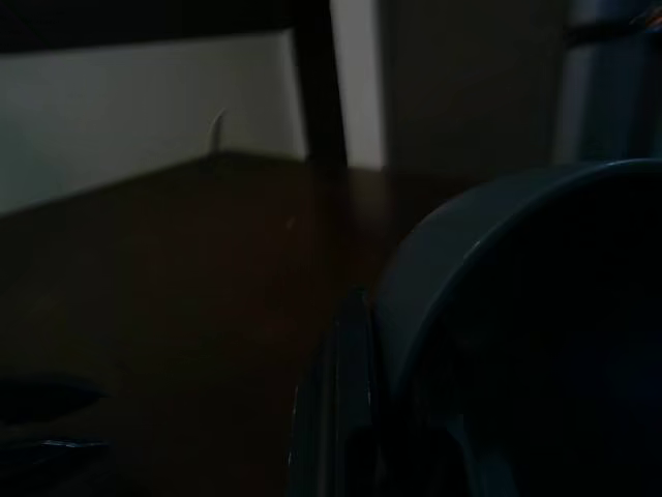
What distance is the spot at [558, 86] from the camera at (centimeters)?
Around 87.3 cm.
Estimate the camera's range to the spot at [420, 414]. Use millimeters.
Approximately 68 mm.
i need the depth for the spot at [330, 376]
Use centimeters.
7.5 cm from the camera.
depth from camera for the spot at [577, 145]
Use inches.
Roughly 35.0 in.
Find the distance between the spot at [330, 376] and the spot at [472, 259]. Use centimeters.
Estimated: 3.2 cm.
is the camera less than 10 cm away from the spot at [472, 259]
Yep
